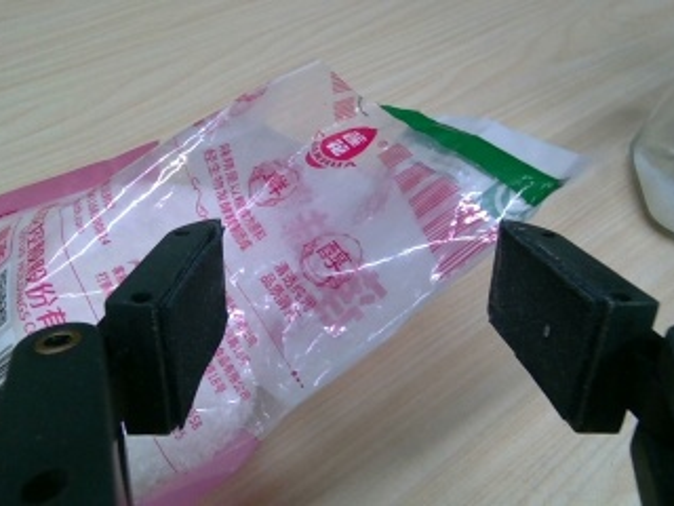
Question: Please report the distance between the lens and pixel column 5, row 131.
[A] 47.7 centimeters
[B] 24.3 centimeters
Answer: B

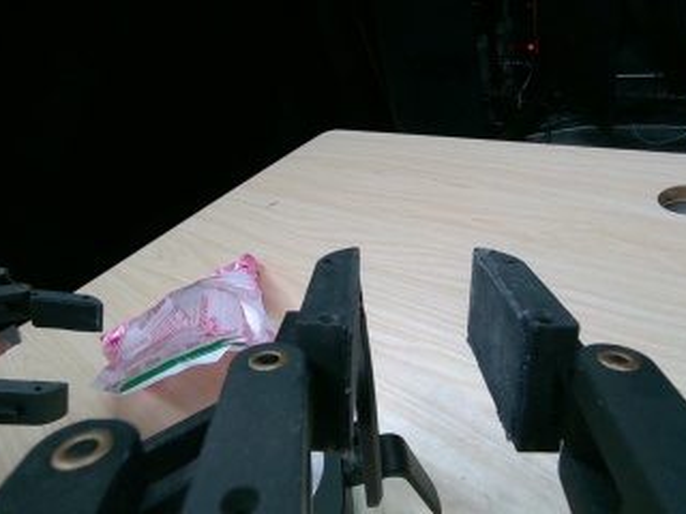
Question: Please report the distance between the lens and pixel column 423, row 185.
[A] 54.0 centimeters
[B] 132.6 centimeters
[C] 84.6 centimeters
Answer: A

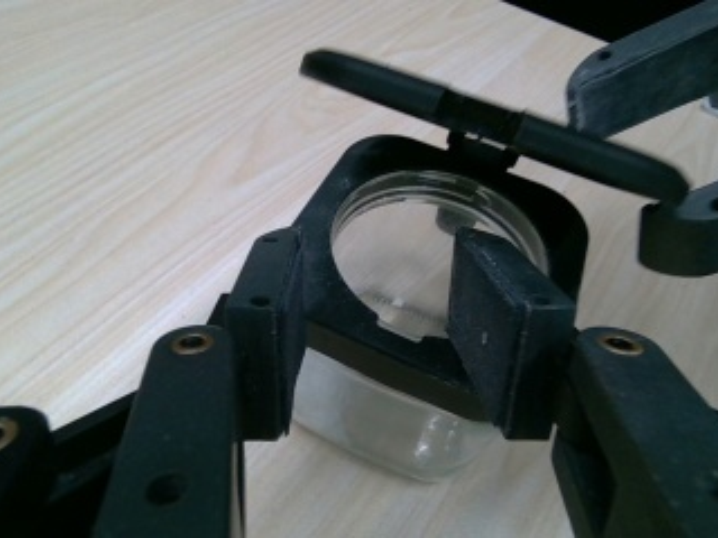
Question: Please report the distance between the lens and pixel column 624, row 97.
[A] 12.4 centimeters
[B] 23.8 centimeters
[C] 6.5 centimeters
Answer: A

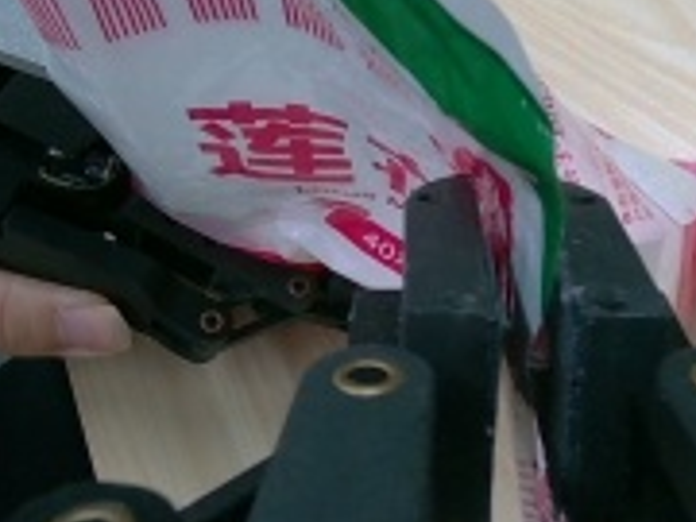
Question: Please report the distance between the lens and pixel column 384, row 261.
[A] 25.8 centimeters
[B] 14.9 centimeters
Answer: B

